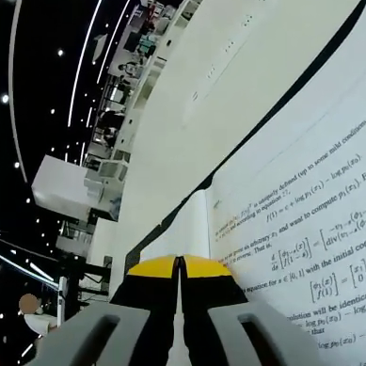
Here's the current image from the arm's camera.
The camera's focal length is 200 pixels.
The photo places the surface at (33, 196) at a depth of 376.0 cm.
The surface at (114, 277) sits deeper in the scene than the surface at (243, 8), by 25.8 cm.
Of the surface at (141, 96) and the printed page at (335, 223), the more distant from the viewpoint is the surface at (141, 96).
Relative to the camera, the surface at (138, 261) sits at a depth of 28.3 cm.
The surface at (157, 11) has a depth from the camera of 322.5 cm.
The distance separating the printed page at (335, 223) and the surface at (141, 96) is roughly 279.7 cm.
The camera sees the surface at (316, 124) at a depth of 7.0 cm.
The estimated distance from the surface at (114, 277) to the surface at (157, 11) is 496.8 cm.
